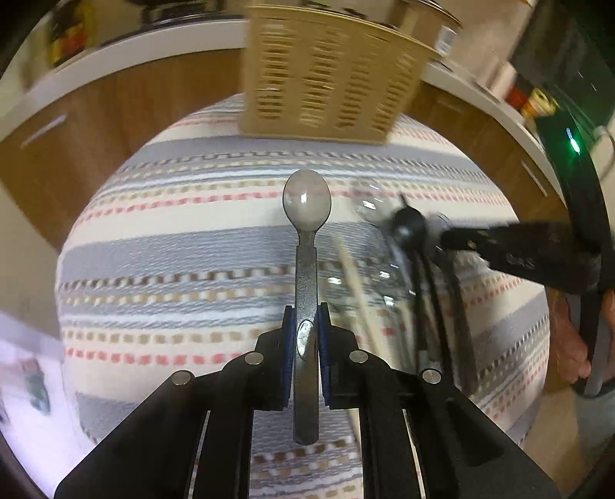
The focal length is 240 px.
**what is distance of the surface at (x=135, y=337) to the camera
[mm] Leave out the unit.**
122

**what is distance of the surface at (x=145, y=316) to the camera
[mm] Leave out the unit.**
131

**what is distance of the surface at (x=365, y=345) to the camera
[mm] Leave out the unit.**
151

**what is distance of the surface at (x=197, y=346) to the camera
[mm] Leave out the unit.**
131

